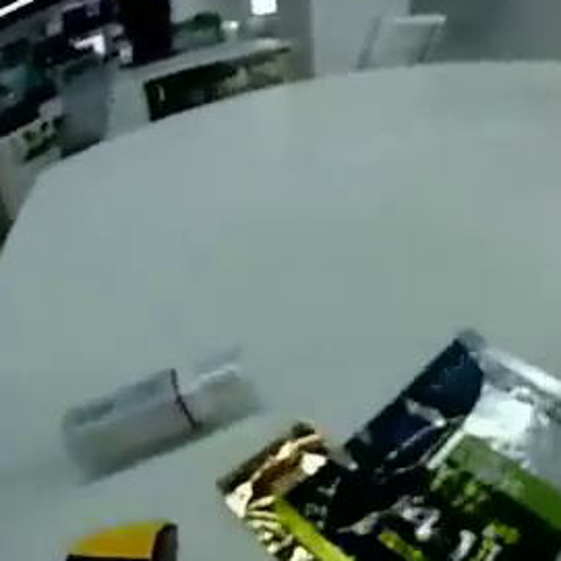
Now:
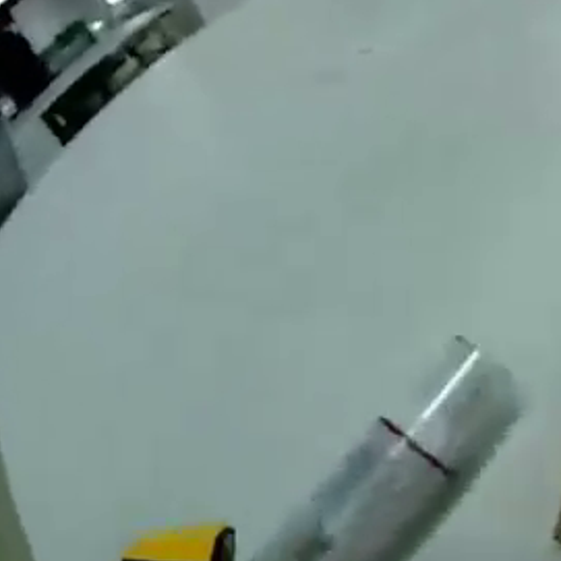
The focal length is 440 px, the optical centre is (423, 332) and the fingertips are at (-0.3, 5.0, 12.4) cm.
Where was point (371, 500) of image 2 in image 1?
[142, 406]
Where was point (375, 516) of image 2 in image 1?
[142, 422]
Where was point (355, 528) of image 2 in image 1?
[126, 421]
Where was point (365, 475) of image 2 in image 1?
[148, 396]
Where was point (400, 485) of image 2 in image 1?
[164, 413]
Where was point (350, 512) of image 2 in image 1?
[130, 411]
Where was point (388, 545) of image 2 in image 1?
[139, 443]
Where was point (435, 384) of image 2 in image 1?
[206, 368]
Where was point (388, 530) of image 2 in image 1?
[148, 435]
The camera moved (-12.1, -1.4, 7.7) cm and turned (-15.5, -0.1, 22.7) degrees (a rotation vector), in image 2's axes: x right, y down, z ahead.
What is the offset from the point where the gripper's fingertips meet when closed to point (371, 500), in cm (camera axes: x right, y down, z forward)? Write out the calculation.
Match in image 1: (142, 406)
Lens distortion: too large to triangulate
Depth by eye ≈ 13.5 cm
Right of the camera ≈ -1.7 cm
Down from the camera ≈ 5.5 cm
Offset = (right, down, depth) - fingertips = (-1.7, 5.5, 13.5) - (-0.3, 5.0, 12.4) = (-1.4, 0.5, 1.1) cm
Would closing now pinch that exact spot? maybe
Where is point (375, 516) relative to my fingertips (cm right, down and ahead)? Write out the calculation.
Match in image 1: (142, 422)
Lens distortion: too large to triangulate
Depth by eye ≈ 13.5 cm
Right of the camera ≈ -1.6 cm
Down from the camera ≈ 6.0 cm
Offset = (right, down, depth) - fingertips = (-1.6, 6.0, 13.5) - (-0.3, 5.0, 12.4) = (-1.3, 1.0, 1.1) cm
Would closing now pinch that exact spot? maybe
